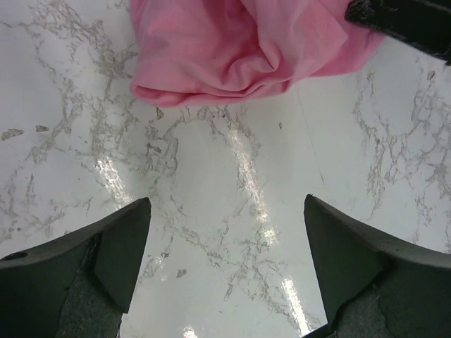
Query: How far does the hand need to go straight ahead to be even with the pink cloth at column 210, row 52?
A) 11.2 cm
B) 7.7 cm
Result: A
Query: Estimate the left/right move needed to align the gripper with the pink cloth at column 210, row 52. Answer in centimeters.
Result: Left: 1.2 cm
